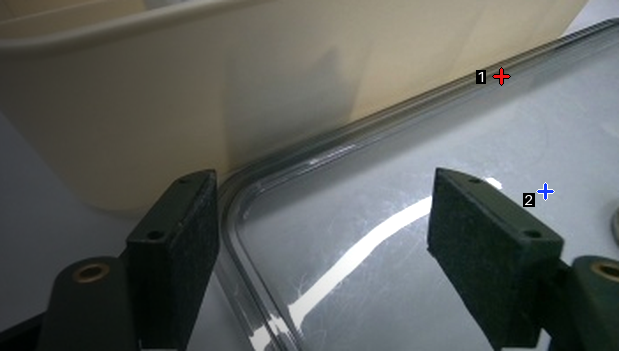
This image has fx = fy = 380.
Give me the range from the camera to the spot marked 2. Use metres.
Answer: 0.162 meters.
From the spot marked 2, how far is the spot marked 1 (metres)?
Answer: 0.073 meters.
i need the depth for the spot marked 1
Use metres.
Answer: 0.205 meters.
